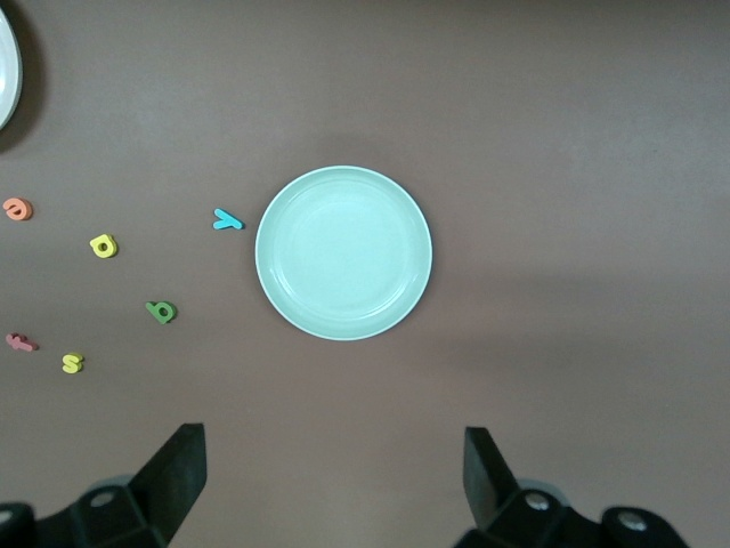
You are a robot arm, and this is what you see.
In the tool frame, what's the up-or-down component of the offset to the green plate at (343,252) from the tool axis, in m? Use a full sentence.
The TCP, moving up or down in the tool frame to center on the green plate, needs to go 0.045 meters up.

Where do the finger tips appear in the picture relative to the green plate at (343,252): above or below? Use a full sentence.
The finger tips appear below the green plate at (343,252) in the picture.

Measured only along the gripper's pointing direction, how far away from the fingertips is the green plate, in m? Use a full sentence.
The approach depth from the fingertips to the green plate is about 0.359 meters.

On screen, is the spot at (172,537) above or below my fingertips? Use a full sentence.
In the frame, the spot at (172,537) is below the fingertips.

